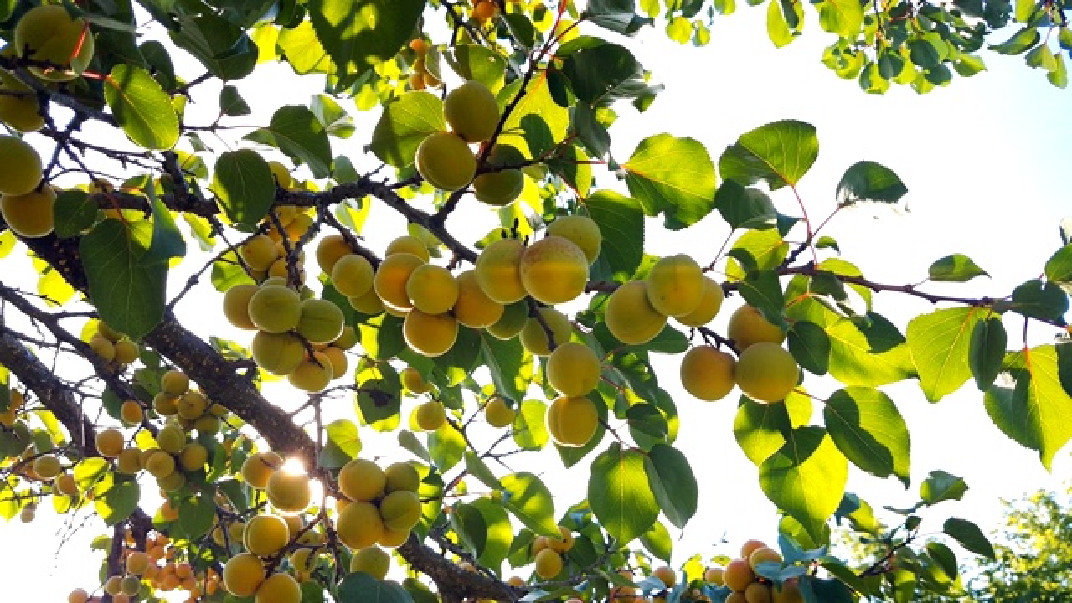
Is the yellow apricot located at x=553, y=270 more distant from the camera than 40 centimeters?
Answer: Yes.
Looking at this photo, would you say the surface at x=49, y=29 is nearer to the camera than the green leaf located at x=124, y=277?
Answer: Yes.
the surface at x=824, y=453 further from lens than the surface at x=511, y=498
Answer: No.
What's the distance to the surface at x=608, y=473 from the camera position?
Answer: 62.8 centimeters.
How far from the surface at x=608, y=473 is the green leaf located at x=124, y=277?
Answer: 34.1 centimeters.
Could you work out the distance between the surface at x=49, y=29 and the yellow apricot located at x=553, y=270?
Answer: 29.4 centimeters.
